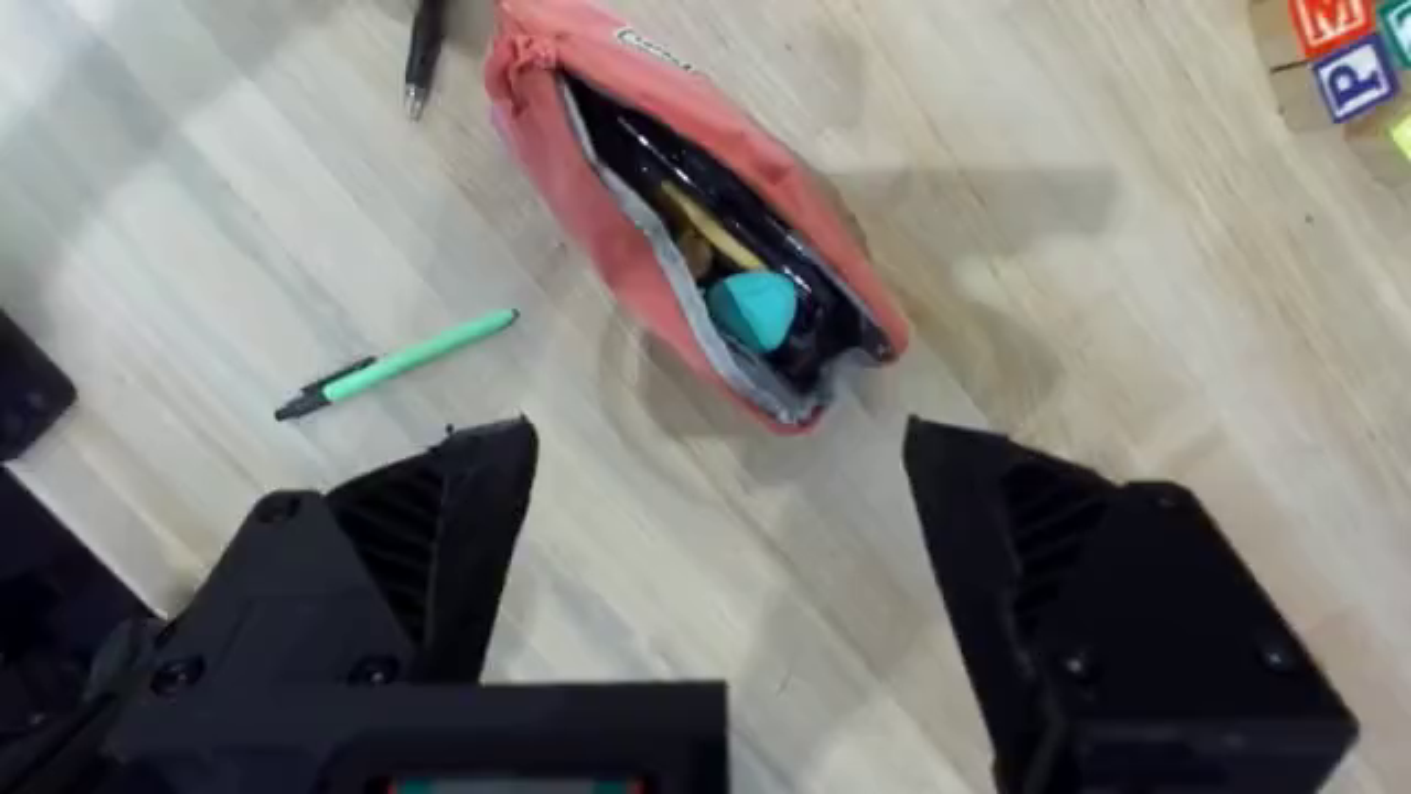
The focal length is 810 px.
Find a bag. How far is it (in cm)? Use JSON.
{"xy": [693, 208], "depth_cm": 37.6}
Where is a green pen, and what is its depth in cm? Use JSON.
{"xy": [360, 376], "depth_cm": 42.8}
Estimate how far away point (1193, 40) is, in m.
0.37
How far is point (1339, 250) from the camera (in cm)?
39.0
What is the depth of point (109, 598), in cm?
95.3
